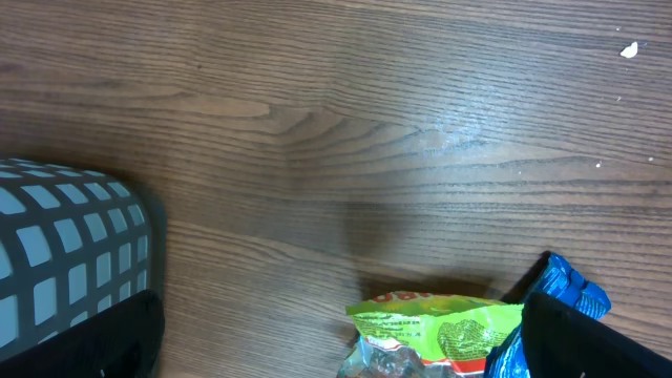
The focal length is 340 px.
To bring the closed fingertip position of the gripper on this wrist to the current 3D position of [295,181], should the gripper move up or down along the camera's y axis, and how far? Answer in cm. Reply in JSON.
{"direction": "up", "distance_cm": 4.2}

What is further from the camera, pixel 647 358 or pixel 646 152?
pixel 646 152

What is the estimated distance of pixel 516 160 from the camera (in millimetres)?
283

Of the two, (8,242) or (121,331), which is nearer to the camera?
(121,331)

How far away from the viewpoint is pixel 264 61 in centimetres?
29.9

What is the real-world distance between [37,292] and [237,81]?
208mm

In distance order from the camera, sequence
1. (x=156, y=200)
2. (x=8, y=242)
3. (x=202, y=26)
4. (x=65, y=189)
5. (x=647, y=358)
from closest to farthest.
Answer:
(x=647, y=358) → (x=8, y=242) → (x=65, y=189) → (x=202, y=26) → (x=156, y=200)

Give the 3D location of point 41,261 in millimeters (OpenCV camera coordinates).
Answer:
(-162, 40, 185)

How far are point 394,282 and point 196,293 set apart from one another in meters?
0.195

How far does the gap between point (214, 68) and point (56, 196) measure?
0.161 metres

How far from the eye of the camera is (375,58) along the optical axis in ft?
0.939

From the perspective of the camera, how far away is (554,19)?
0.265 m

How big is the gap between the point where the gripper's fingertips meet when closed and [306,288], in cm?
23.8

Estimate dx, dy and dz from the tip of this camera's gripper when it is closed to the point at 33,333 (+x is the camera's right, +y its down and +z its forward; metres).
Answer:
(-0.162, 0.043, 0.085)

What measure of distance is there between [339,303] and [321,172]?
125mm

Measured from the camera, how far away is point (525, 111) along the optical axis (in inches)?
10.91

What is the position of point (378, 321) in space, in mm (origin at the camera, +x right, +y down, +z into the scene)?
(30, 99, 255)

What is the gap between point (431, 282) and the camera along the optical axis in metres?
0.308

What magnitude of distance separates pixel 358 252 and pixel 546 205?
0.165m

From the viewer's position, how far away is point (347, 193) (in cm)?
30.6

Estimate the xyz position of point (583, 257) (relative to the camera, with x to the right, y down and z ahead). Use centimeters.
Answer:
(20.9, 5.8, 28.7)

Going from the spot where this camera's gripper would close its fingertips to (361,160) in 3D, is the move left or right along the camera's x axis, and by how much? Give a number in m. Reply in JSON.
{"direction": "right", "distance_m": 0.022}

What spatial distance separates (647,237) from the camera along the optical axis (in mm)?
279

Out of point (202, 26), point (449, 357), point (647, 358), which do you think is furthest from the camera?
point (202, 26)

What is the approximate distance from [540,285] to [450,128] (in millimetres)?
148

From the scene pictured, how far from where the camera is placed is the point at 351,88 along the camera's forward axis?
29.3cm
